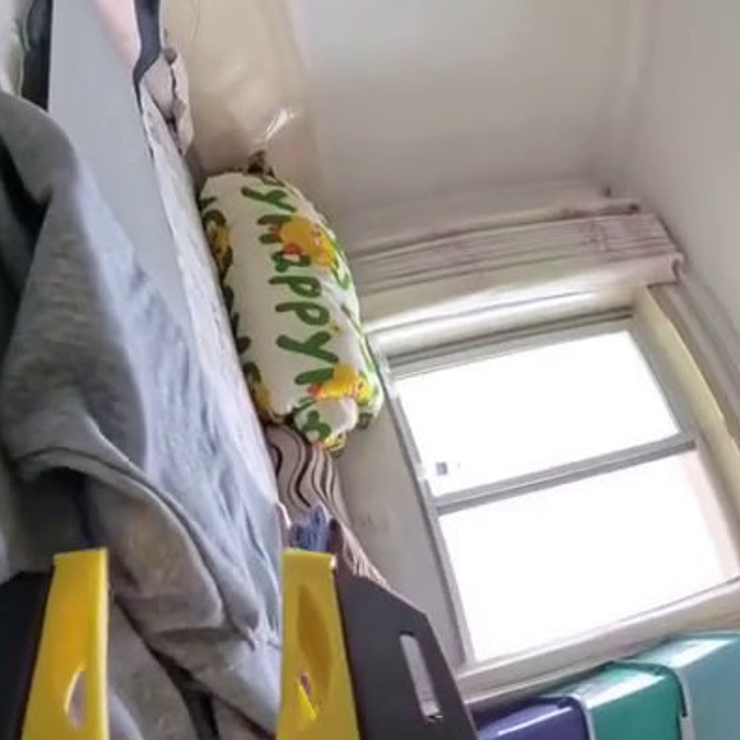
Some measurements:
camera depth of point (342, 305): 192.2 centimetres
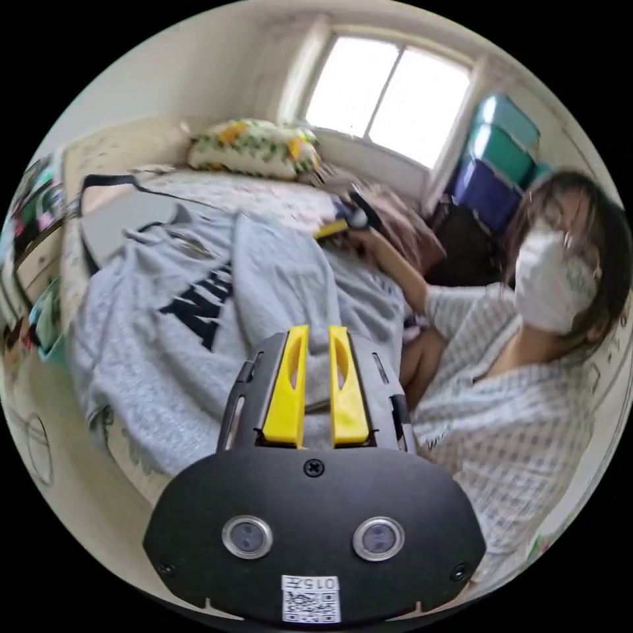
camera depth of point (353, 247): 53.2 centimetres
